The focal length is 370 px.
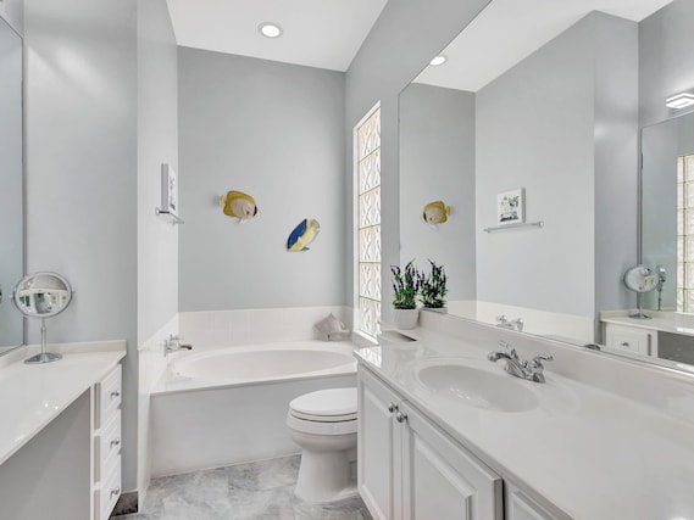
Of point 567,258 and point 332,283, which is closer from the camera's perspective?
point 567,258

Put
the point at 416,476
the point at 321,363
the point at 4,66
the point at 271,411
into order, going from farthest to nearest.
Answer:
the point at 321,363
the point at 271,411
the point at 4,66
the point at 416,476

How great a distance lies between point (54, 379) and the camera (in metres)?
1.40

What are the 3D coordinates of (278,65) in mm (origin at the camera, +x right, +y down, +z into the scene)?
(-577, -1641, 3121)

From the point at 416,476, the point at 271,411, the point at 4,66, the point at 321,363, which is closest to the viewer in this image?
the point at 416,476

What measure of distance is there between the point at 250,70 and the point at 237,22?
0.48m

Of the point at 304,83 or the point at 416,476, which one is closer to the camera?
the point at 416,476

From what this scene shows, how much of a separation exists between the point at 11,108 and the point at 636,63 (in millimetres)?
2327

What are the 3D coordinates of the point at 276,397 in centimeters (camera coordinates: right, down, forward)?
(-43, 84, 226)

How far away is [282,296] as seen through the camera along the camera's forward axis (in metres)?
3.16

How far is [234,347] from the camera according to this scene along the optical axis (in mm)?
2943

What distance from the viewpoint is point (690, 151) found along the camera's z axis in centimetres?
87

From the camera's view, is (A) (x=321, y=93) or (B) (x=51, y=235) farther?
(A) (x=321, y=93)

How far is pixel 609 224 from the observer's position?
1049mm

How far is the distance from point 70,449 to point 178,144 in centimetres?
221

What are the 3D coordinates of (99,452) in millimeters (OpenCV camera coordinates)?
(-975, 758, 1448)

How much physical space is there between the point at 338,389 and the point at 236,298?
4.26ft

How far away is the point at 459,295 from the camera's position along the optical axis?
68.6 inches

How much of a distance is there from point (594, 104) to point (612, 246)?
16.3 inches

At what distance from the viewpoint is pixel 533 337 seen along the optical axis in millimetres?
1285

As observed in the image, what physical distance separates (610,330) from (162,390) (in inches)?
83.5

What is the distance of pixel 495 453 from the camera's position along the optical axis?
2.44 ft

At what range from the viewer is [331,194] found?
3280 mm
